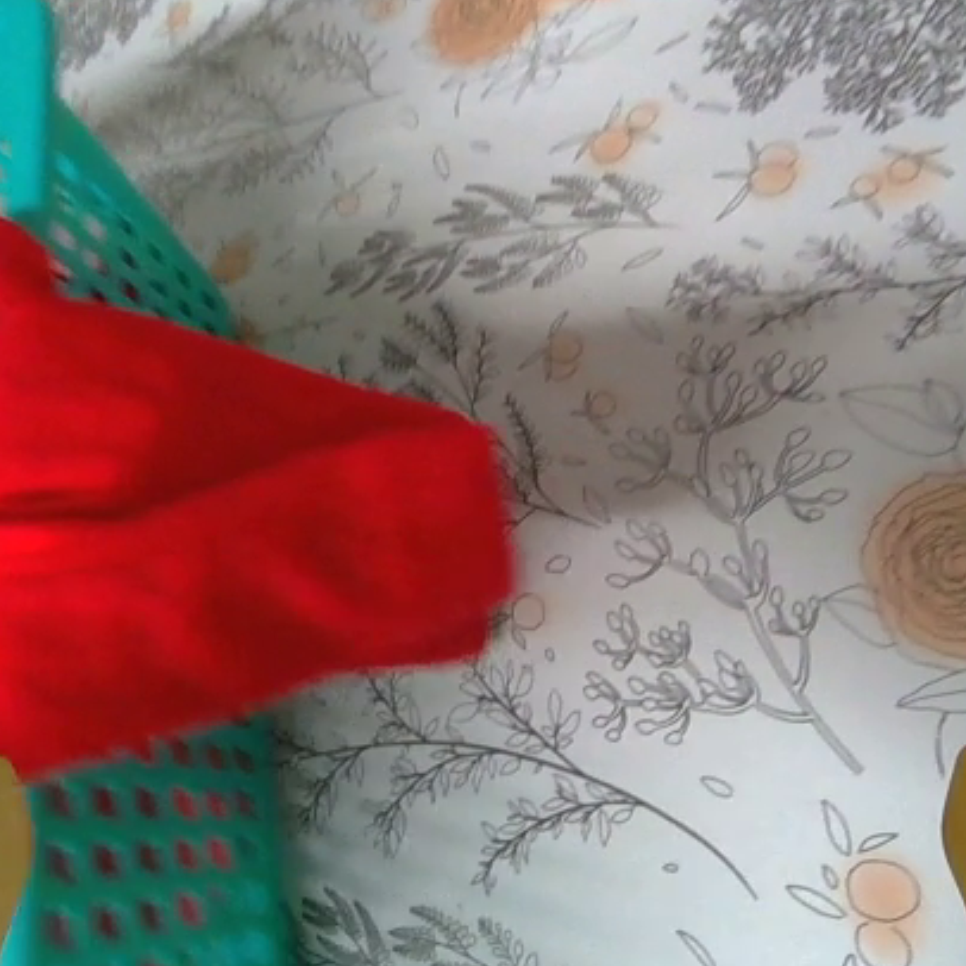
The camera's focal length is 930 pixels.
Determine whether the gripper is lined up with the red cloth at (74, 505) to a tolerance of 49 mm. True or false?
False.

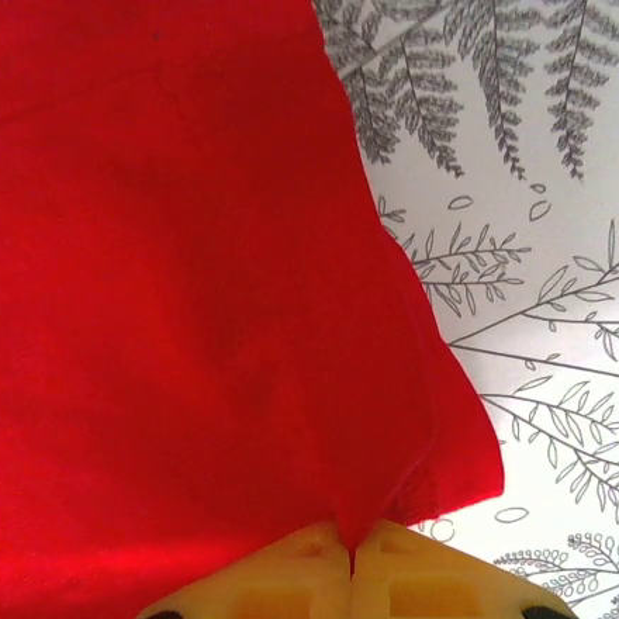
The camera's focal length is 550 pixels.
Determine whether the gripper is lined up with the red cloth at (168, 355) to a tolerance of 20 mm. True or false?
False.

